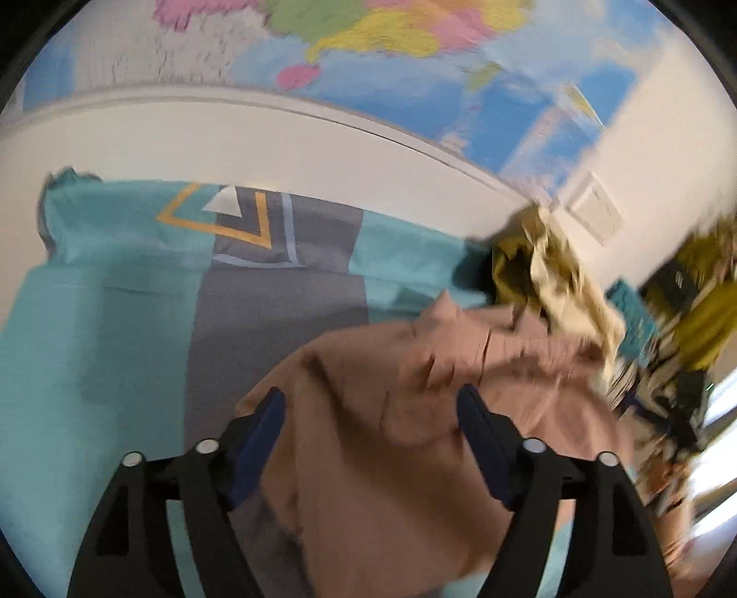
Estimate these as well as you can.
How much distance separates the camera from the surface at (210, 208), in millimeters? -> approx. 254 mm
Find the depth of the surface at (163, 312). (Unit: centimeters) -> approx. 19.6 cm
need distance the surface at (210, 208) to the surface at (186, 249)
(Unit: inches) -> approx. 2.2 in
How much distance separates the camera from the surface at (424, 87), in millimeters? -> approx. 211 mm
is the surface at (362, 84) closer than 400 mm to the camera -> yep
